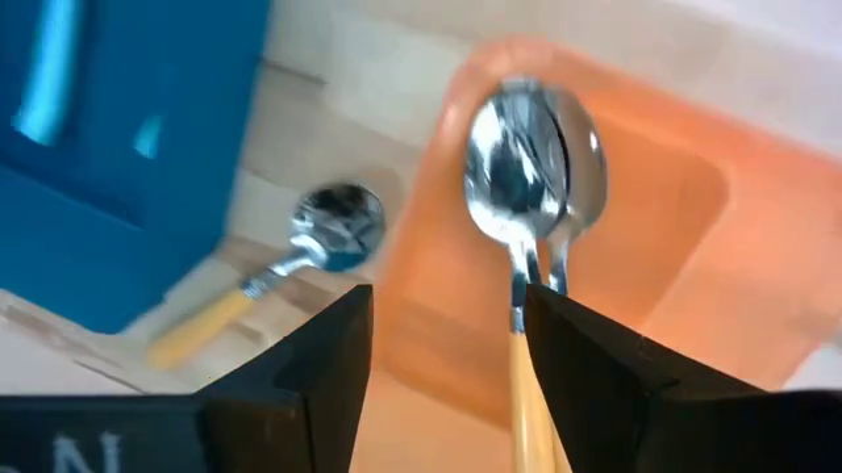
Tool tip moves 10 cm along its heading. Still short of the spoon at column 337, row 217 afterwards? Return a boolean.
false
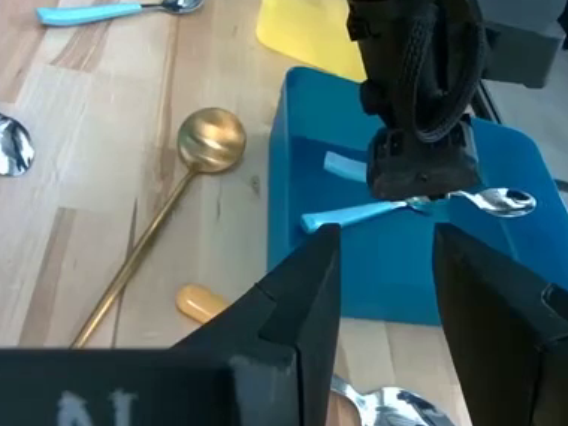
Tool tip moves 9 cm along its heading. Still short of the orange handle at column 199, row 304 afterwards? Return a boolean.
true
